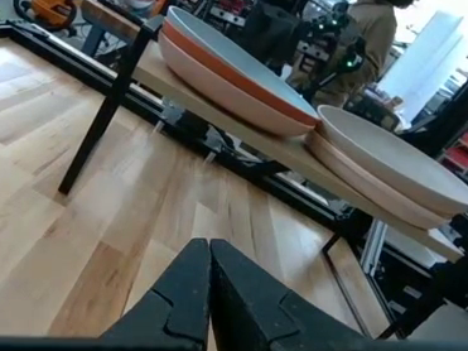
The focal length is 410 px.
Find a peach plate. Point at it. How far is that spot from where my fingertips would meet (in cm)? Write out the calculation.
Where the fingertips would meet: pixel (213, 258), depth: about 11.0 cm
Peach plate: pixel (202, 80), depth: about 36.6 cm
Forward = object depth - fingertip depth = 36.6 - 11.0 = 25.6 cm
Right of the fingertips: about 1.4 cm
Down from the fingertips: about -11.4 cm
Straight-line distance = sqrt(forward^2 + right^2 + down^2) = sqrt(25.6^2 + 1.4^2 + (-11.4)^2) = 28.1 cm
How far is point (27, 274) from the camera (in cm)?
30.0
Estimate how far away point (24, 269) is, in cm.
30.3
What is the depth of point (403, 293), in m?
0.81
